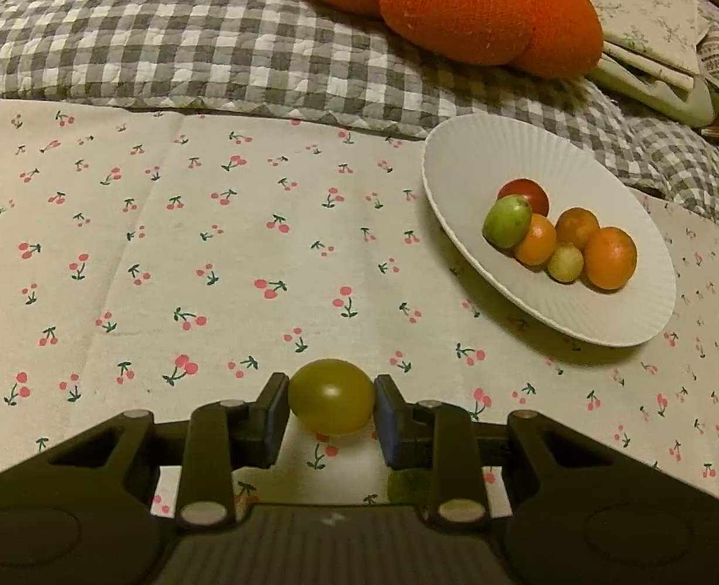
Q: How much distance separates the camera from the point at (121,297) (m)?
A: The distance from the camera to the point at (121,297) is 0.207 m.
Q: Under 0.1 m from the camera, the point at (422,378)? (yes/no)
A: No.
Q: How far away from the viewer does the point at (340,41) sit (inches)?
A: The point at (340,41) appears at a camera distance of 12.5 in.
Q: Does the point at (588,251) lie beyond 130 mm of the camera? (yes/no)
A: Yes.
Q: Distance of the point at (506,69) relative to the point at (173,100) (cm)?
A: Measured point to point, the point at (173,100) and the point at (506,69) are 30.5 cm apart.
